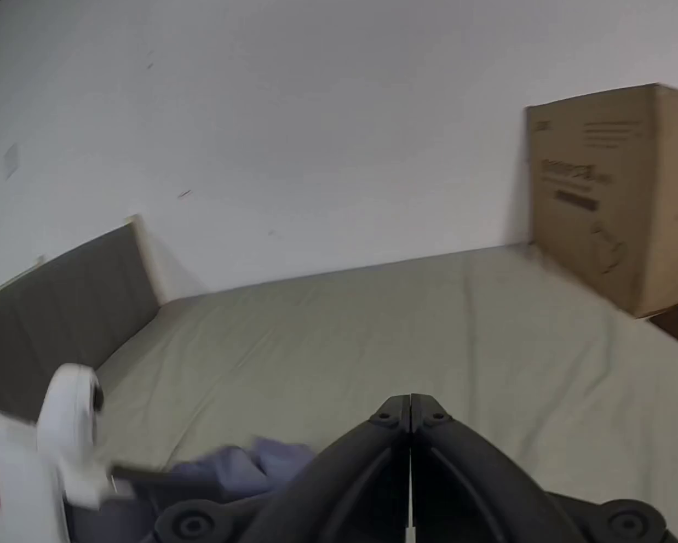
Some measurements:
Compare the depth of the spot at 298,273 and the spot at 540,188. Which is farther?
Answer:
the spot at 298,273
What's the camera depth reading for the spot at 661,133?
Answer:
approximately 0.305 m
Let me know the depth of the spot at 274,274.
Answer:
approximately 1.166 m
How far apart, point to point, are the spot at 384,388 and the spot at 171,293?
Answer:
approximately 1.109 m
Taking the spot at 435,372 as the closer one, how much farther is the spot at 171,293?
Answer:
approximately 0.747 m
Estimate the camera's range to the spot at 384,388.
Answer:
approximately 0.505 m
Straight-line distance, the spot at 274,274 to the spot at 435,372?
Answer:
approximately 0.792 m
